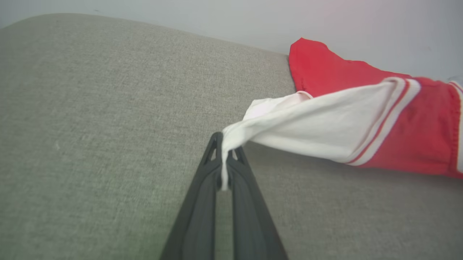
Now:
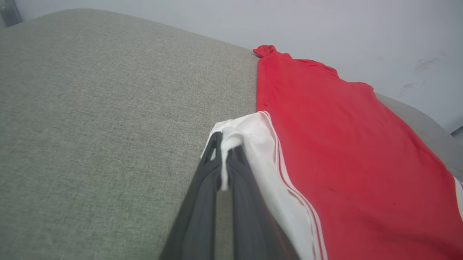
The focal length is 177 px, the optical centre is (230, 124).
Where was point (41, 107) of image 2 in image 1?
out of view
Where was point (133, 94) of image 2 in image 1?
[119, 215]
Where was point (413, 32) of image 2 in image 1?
out of view
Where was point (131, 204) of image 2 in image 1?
out of view
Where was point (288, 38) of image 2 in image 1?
[321, 28]
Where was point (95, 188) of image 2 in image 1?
out of view
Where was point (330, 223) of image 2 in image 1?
out of view
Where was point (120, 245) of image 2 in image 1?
out of view
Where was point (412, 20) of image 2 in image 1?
out of view
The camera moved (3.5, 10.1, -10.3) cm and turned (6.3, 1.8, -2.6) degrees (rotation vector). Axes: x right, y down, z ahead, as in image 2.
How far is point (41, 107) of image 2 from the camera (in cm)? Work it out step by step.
Match in image 1: out of view, so can't triangulate
Depth: about 16.1 cm
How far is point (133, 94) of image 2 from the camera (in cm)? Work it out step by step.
Match in image 1: (119, 215)
Lens distortion: small
With the camera's turn undone = (119, 215) rotated by (-6.3, -1.8, 2.6) degrees = (99, 238)
Shift in y = 238 - 94 = 144 px
Pixels from centre = 238 - 124 = 114 px
Depth = (focal length * move down - pixels from centre * move ahead) / shift = (177 * 10.1 - 114 * (-10.3)) / 144 = (1787.7 - (-1174.2)) / 144 = 2961.9 / 144 = 20.6 cm
